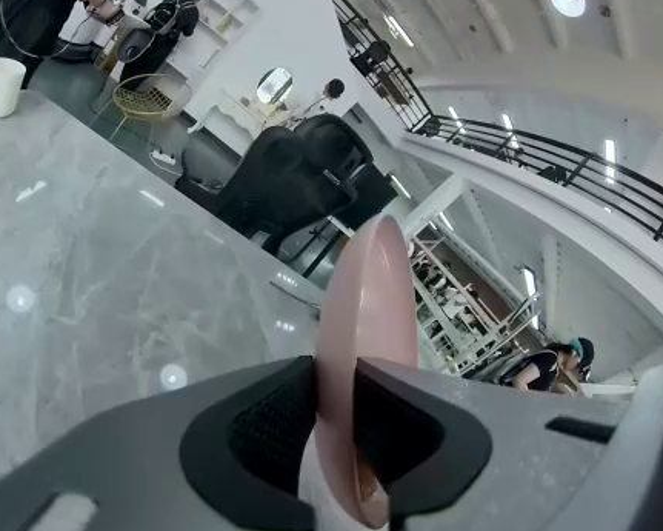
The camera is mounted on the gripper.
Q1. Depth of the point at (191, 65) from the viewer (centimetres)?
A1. 213 centimetres

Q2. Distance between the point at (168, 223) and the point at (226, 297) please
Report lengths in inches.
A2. 8 inches

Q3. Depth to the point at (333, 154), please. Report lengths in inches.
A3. 29 inches

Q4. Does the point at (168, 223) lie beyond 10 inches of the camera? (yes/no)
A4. yes

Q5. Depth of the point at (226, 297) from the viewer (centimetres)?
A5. 42 centimetres

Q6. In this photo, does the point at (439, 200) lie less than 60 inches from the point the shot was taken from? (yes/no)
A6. no

